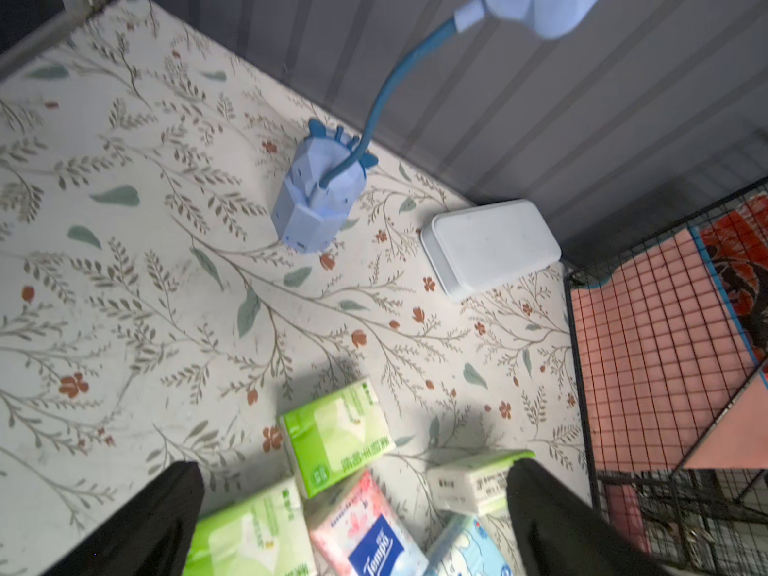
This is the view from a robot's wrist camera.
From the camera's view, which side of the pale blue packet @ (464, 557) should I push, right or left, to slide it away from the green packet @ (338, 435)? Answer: left
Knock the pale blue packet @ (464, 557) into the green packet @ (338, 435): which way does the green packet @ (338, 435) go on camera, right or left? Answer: left
